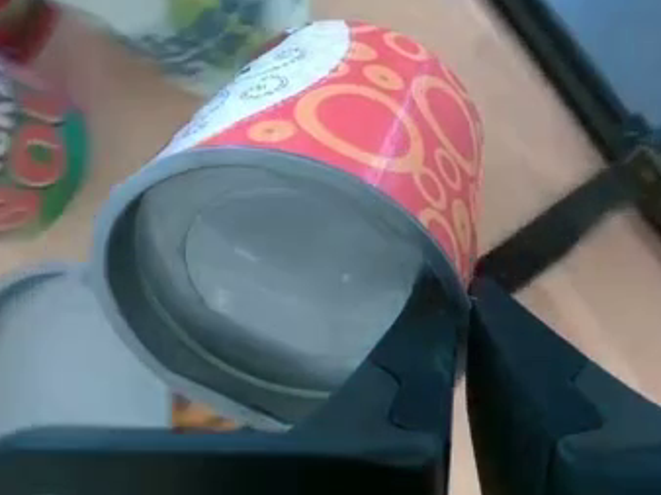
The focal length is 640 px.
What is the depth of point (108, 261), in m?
0.107
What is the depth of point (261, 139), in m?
0.093
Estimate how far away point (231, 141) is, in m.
0.093
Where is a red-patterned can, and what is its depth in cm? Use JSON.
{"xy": [276, 229], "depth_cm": 12.0}
